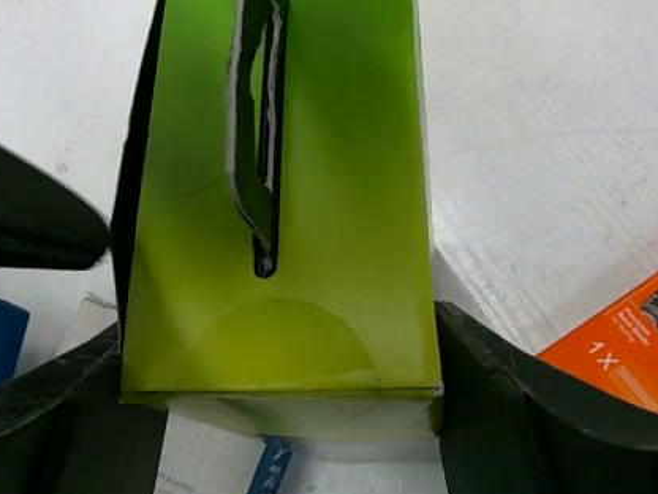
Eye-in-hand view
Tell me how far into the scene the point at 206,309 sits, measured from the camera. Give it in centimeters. 10.6 centimeters.
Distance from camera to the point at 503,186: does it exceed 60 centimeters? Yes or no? No.
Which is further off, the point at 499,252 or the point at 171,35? The point at 499,252.
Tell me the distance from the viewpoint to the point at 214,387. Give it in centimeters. 10.1 centimeters.
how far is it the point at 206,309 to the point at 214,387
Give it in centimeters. 1.3 centimeters.
